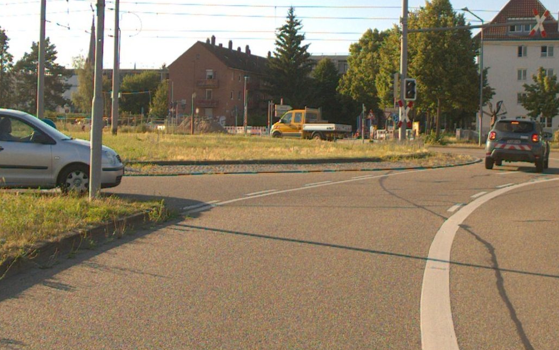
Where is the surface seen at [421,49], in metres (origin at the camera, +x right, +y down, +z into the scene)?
(11.35, -9.60, 69.60)

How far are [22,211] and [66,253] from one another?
0.70 metres

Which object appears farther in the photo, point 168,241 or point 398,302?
point 168,241

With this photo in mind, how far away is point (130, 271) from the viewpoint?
828 cm

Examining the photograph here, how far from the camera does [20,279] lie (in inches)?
301

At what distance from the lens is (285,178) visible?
67.2ft

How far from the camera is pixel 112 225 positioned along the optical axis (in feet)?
35.0

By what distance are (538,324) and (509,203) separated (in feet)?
33.6

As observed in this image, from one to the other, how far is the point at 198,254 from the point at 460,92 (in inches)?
2455

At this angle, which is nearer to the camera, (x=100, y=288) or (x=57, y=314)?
(x=57, y=314)

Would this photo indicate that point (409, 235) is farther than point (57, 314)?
Yes

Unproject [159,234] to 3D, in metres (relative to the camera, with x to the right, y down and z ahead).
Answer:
(-1.48, 0.70, 10.83)

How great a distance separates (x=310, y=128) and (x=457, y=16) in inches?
695

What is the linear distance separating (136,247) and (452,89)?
62494 mm

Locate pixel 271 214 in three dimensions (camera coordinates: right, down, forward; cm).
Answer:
(-13, 58, 1348)

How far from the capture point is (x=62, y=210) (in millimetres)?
10631

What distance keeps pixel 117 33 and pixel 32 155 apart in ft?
126

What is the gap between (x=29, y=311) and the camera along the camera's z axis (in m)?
6.48

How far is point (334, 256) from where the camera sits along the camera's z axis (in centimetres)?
981

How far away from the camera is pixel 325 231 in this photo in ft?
38.7

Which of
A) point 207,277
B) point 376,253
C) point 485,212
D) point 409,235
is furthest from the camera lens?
point 485,212

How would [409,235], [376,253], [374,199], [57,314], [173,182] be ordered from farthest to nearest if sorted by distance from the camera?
[173,182] > [374,199] > [409,235] > [376,253] > [57,314]

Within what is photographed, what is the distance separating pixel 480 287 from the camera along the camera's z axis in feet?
27.4
